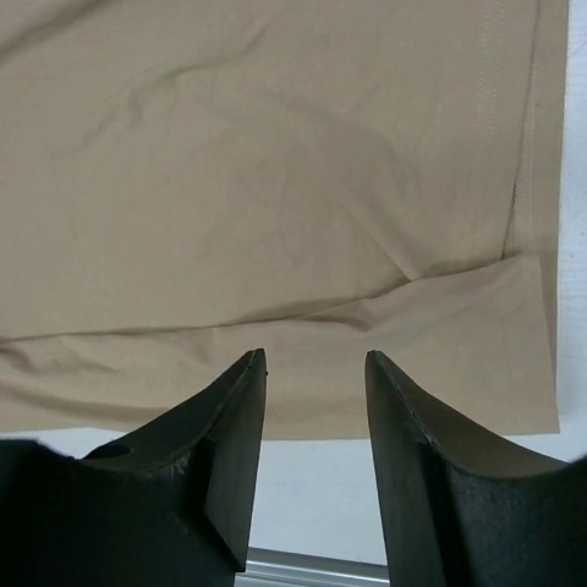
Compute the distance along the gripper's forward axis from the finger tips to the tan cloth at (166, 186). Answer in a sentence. The forward distance from the fingertips along the tool axis to the tan cloth at (166, 186) is 14.8 centimetres.
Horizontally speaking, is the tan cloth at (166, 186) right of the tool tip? No
